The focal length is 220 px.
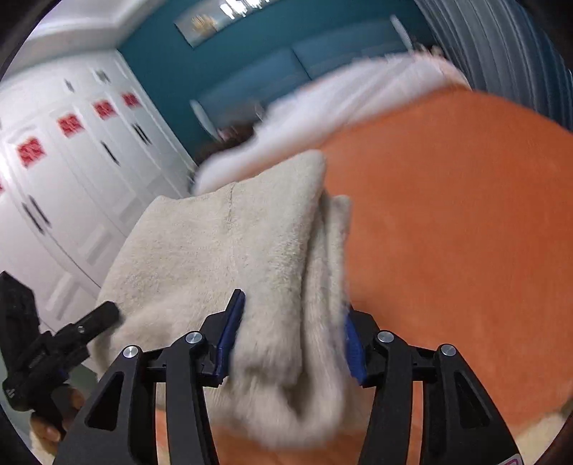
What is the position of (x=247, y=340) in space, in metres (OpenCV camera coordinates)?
(-0.018, 0.045, 0.090)

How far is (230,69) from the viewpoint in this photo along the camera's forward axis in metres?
1.361

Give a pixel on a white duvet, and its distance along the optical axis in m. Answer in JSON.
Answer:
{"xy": [340, 100], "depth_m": 0.863}

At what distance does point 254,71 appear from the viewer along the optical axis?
53.74 inches

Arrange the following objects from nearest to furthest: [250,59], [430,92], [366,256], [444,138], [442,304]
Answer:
[442,304] < [366,256] < [444,138] < [430,92] < [250,59]

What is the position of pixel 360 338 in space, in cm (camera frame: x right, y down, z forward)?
(2.9, 4.0, 8.1)

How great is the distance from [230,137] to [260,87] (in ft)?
2.322

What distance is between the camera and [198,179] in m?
1.137

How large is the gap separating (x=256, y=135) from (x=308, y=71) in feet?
2.575

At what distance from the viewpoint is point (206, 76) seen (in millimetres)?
1393

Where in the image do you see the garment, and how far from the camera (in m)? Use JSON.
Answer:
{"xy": [233, 243], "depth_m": 0.156}

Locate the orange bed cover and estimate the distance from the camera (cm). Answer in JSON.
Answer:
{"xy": [447, 214], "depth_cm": 32.3}

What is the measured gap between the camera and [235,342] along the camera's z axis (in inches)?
3.54

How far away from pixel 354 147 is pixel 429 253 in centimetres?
53.4

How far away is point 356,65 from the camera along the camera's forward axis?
1026 millimetres

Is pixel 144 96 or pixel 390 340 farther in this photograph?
pixel 144 96

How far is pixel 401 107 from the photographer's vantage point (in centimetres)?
81.9

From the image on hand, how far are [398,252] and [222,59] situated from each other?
75.92 inches

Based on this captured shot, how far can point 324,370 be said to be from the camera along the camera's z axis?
91 mm

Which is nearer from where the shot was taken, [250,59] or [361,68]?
[361,68]
